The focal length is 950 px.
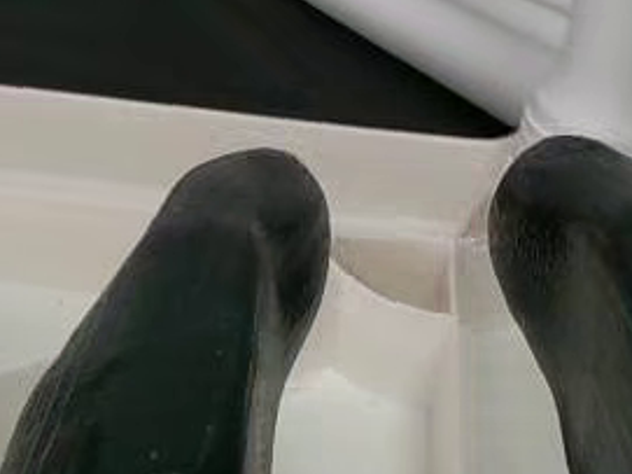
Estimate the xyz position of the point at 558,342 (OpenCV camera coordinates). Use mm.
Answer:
(22, 9, 87)

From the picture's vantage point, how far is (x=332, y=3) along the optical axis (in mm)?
423

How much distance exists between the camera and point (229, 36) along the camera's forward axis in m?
0.427

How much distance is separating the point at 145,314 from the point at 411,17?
340 mm

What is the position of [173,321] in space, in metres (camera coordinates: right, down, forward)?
(-0.010, 0.006, 0.067)

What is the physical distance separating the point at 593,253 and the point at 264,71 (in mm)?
339

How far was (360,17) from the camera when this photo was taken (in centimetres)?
41.0

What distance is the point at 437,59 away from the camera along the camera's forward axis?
38.1cm

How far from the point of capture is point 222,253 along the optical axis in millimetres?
75

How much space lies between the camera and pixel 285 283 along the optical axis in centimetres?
8.5

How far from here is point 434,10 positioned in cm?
38.7

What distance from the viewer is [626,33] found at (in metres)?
0.261

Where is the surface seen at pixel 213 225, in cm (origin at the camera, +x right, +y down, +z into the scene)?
(-0.8, -0.1, 7.9)

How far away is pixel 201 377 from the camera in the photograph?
6.3 cm
